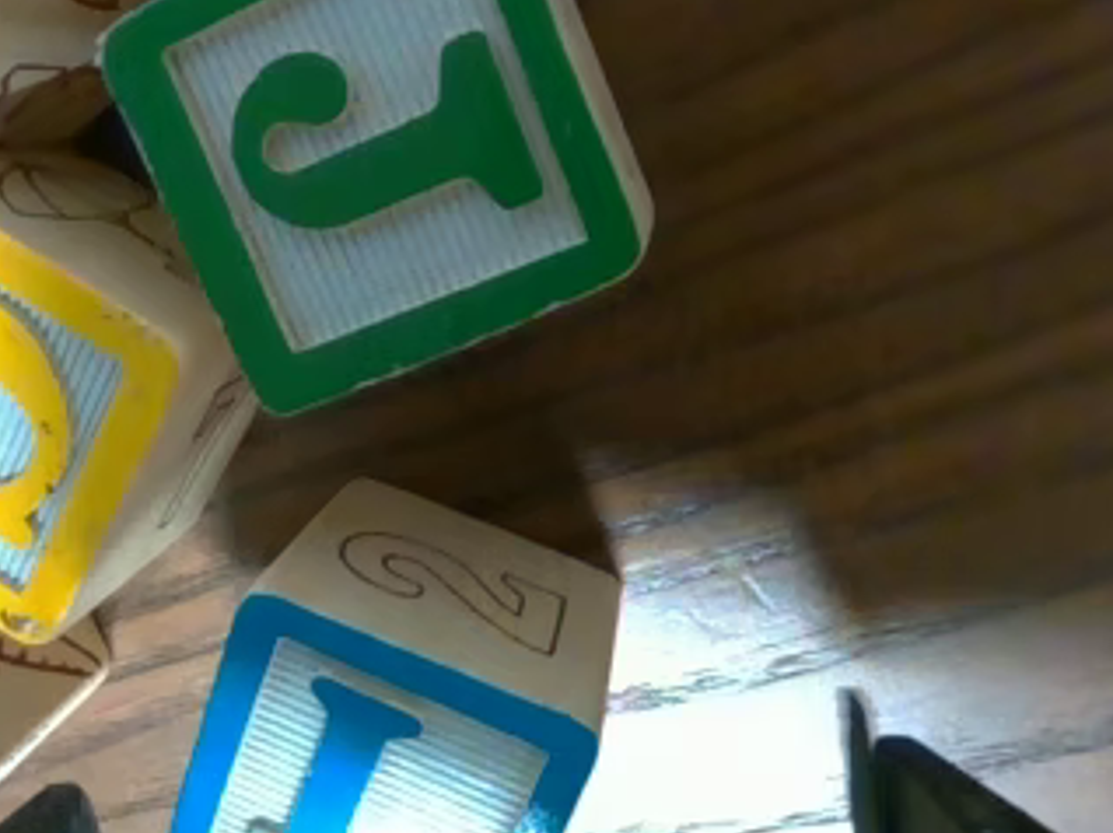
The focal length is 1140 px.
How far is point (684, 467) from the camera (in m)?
0.11
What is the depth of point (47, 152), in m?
0.11
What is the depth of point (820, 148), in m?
0.10
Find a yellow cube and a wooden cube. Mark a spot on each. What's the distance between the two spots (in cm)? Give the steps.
Yellow cube: at (12, 404), depth ≈ 8.8 cm
Wooden cube: at (407, 698), depth ≈ 8.7 cm
Gap across the image ≈ 3.8 cm
Depth gap = 8.8 − 8.7 = 0.1 cm
Straight-line distance = √(gap across the image² + depth gap²) = √(3.8² + 0.1²) = 3.8 cm
